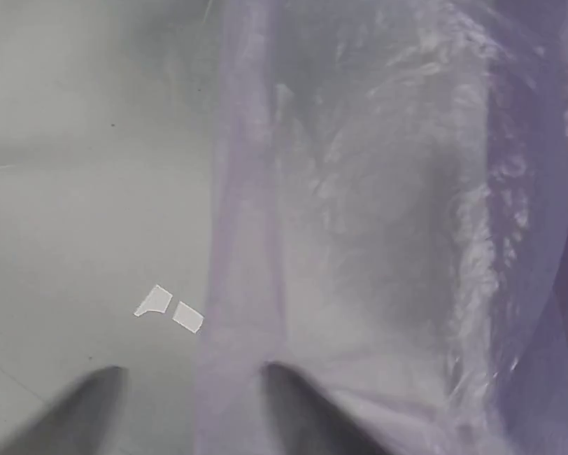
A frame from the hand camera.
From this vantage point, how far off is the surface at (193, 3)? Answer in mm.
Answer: about 262 millimetres
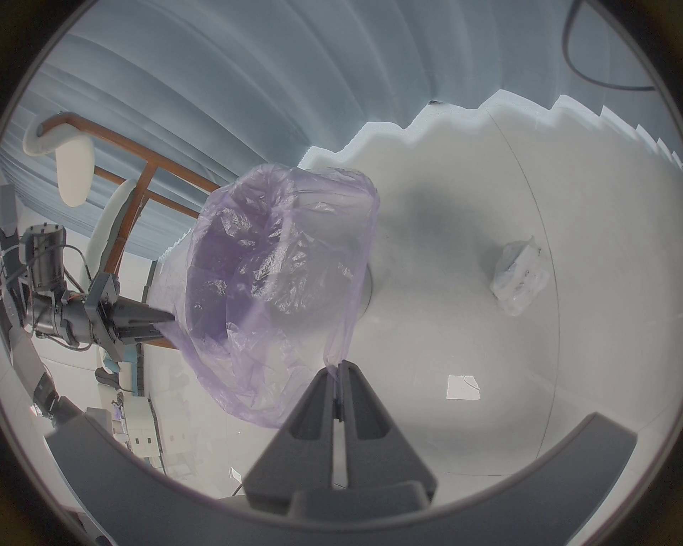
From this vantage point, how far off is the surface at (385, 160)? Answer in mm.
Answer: about 412 millimetres
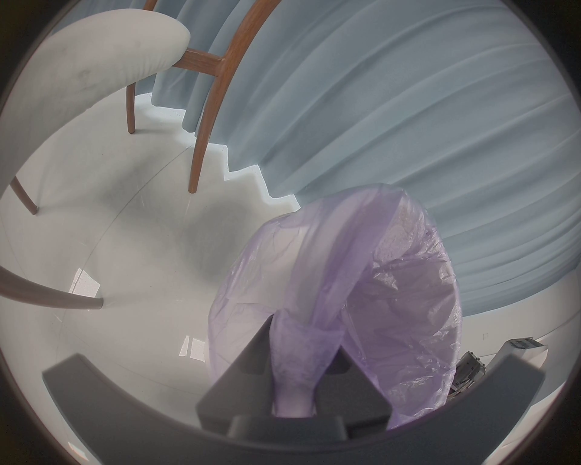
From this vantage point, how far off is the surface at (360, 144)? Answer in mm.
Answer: about 387 millimetres
